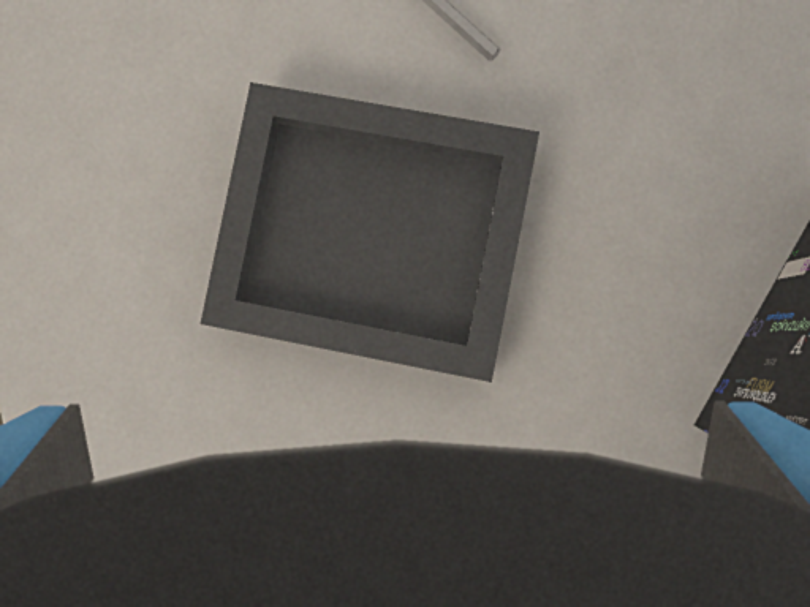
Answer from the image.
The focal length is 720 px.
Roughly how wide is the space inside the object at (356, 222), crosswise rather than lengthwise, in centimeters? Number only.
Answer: 5
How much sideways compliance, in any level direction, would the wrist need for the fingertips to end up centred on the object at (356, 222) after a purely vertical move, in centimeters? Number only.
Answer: 5
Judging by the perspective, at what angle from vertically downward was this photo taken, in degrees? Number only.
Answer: 5
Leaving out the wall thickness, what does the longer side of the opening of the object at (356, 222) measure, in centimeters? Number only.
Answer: 7
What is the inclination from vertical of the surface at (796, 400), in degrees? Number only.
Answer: 0
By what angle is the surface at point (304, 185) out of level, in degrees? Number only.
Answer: 0
